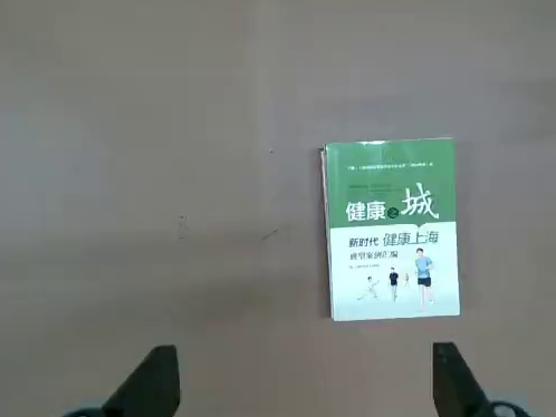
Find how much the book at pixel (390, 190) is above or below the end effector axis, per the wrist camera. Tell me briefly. The book is 0.5 inches up.
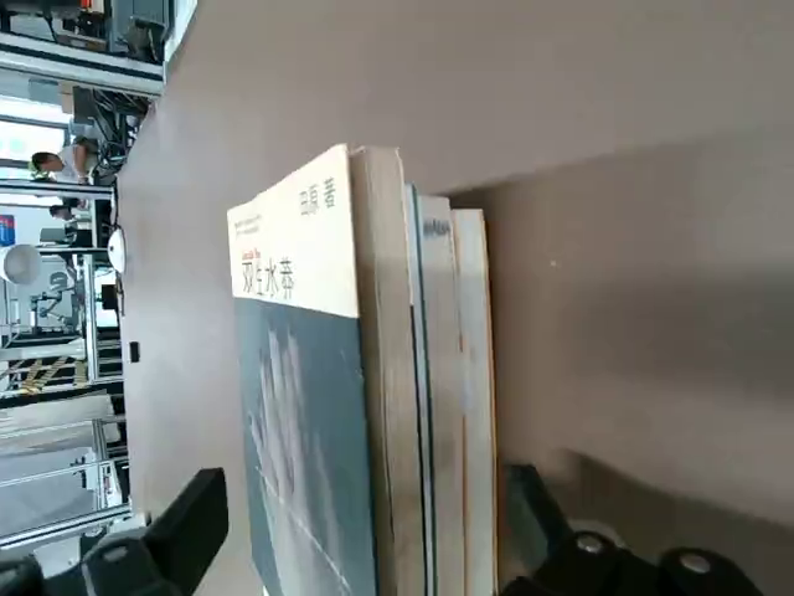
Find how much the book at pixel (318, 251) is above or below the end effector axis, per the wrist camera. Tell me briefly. The book at pixel (318, 251) is 2.7 inches up.
